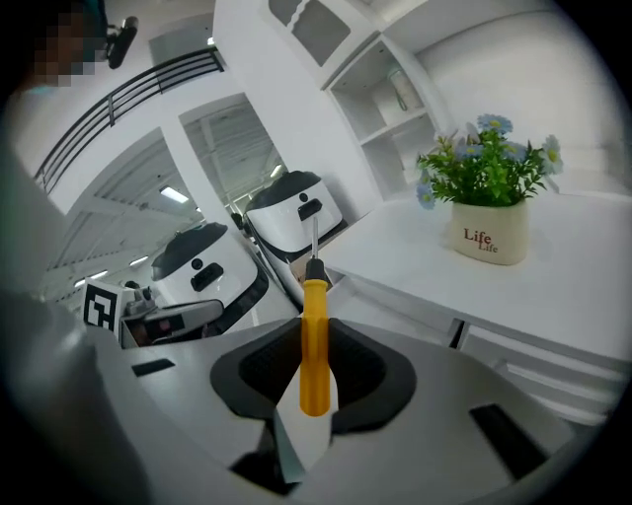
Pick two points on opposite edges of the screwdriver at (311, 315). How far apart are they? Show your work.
Actual size ≈ 1.8 cm
Endpoints: (302, 315), (327, 315)
Apparent size = 327 - 302 = 25 px
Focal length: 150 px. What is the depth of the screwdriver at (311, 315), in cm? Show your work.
Depth = focal length · actual size / apparent size = 150 · 1.8 / 25 = 10.8 cm
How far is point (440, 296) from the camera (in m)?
0.150
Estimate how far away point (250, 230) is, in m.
1.023
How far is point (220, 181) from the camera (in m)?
3.349
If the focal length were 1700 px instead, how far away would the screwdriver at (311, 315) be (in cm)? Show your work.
Depth = focal length · actual size / apparent size = 1700 · 1.8 / 25 = 122.4 cm
